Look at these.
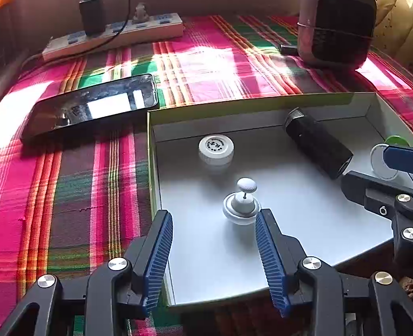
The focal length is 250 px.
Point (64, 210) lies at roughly 17 cm from the camera.
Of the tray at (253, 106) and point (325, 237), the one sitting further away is the tray at (253, 106).
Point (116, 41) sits 36 cm from the camera.
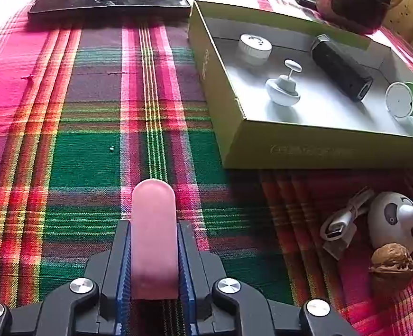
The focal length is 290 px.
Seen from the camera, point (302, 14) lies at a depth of 35 cm.
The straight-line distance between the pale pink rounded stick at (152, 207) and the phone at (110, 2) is 23 cm.
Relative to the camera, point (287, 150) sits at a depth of 15 cm.
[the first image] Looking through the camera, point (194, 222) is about 17 cm away.
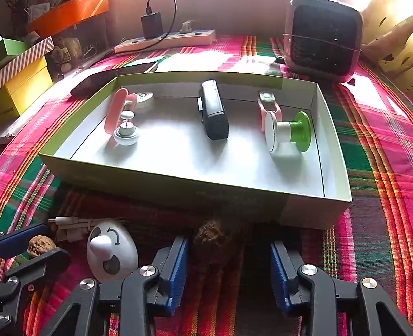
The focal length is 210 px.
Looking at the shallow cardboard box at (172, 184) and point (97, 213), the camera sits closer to the shallow cardboard box at (172, 184).
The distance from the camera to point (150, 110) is 23 cm.
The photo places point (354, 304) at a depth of 5 cm.
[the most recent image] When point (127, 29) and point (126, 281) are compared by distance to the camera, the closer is point (126, 281).
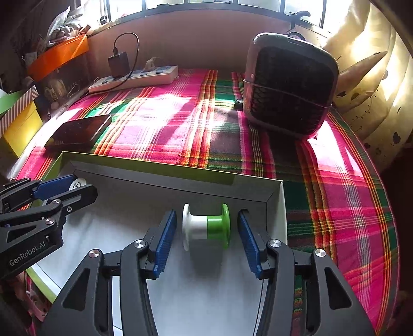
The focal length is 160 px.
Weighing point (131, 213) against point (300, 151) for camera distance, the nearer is point (131, 213).
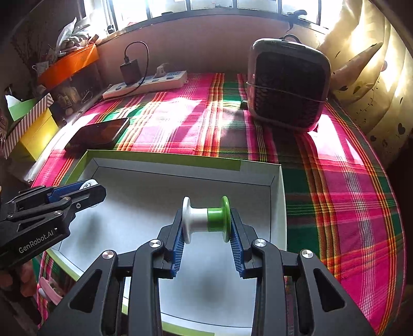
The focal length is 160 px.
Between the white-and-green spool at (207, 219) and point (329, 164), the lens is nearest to the white-and-green spool at (207, 219).
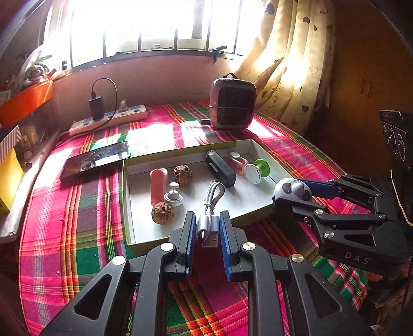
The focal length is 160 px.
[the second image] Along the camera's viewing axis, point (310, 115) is 21 cm out.
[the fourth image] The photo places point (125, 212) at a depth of 13 cm.
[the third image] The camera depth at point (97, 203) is 15 cm.
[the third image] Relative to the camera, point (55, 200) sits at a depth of 16 cm.
